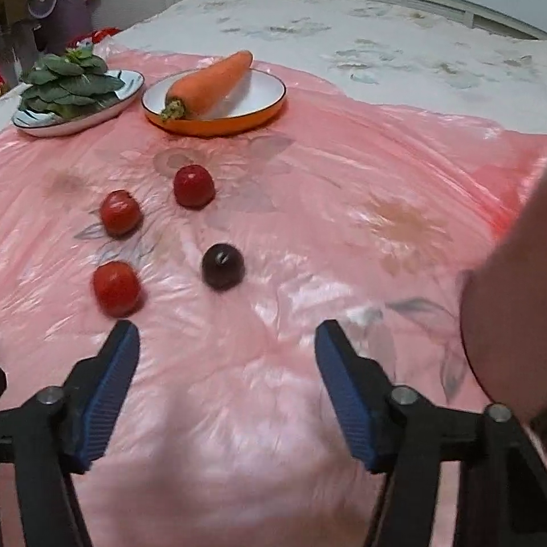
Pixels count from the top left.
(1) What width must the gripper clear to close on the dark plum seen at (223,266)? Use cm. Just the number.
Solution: 2.7
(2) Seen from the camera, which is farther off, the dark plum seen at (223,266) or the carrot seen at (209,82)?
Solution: carrot
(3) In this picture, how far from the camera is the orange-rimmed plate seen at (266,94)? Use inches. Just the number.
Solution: 15.4
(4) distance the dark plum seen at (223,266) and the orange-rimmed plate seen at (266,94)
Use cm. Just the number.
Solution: 26.3
